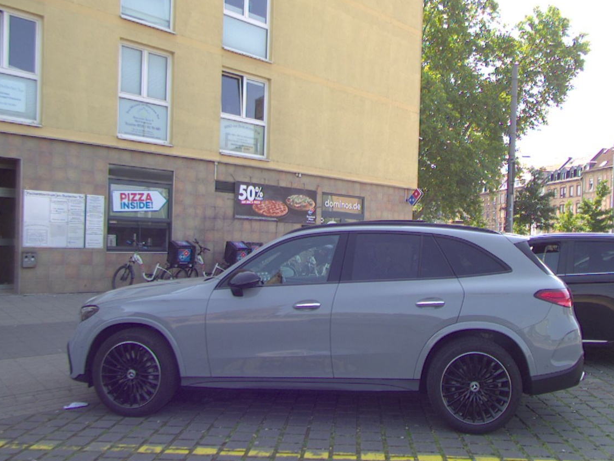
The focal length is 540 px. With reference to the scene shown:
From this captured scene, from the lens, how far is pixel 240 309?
15.0 ft

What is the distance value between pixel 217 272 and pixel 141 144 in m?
9.03

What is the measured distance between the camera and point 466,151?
89.8ft

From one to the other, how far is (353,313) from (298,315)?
1.47ft

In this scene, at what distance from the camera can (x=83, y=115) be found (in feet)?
40.5

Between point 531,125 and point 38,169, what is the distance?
3606 centimetres

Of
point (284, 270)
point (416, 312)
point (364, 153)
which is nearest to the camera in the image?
point (416, 312)

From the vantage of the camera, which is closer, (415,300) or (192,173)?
(415,300)

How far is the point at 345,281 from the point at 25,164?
968cm

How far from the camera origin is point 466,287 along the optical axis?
4.34 meters

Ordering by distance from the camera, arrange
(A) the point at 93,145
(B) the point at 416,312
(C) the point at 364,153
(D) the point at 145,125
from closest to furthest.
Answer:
1. (B) the point at 416,312
2. (A) the point at 93,145
3. (D) the point at 145,125
4. (C) the point at 364,153

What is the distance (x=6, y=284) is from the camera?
41.4ft

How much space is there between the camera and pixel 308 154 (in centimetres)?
1664

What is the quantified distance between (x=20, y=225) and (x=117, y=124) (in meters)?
3.06

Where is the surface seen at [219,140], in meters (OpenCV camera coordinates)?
(-2.30, -2.30, 14.62)

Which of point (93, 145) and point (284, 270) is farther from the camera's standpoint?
point (93, 145)

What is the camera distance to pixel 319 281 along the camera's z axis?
4.58 meters

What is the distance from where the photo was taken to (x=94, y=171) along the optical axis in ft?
41.3

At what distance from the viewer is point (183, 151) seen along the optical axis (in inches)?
548

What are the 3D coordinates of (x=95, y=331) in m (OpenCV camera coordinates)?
(-1.81, 0.84, 4.71)

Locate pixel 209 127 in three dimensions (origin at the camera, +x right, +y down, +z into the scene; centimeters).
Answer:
(-253, -259, 1445)

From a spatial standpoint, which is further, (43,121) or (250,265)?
(43,121)

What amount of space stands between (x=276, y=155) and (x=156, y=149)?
3730 mm
